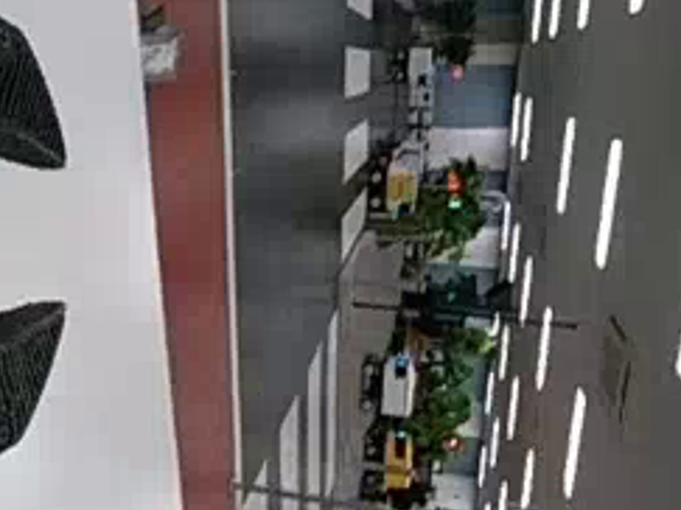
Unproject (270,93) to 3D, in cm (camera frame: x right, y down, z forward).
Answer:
(-44.8, -101.8, 377.5)

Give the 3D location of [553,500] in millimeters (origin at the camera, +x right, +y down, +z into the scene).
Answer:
(2458, 2864, 7461)

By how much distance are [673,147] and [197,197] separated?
357.8cm

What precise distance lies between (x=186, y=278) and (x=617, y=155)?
14.934 ft

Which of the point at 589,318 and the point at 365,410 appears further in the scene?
the point at 365,410

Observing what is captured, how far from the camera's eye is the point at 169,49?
200.1cm

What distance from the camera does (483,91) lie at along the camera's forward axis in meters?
11.925

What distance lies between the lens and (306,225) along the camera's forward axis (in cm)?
490.3

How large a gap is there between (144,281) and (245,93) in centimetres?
291.5

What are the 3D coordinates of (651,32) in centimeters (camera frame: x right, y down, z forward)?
(257.7, -186.8, 528.3)

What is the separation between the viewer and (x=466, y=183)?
10006 millimetres

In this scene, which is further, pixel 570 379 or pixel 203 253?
pixel 570 379

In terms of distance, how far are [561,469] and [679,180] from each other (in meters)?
3.992

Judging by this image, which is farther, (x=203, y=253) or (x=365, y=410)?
(x=365, y=410)

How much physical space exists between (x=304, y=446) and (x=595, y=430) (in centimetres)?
289.4

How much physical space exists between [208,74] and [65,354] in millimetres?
2610

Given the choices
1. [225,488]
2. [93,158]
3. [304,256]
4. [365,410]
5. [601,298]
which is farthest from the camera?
[365,410]

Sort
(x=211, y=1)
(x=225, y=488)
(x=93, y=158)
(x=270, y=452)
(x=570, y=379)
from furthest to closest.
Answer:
1. (x=570, y=379)
2. (x=270, y=452)
3. (x=225, y=488)
4. (x=211, y=1)
5. (x=93, y=158)

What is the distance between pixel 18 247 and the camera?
0.414m

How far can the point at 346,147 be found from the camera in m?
6.532

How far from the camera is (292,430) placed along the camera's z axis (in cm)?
481.8

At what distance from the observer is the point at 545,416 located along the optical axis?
802.2cm

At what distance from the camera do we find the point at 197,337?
3190mm
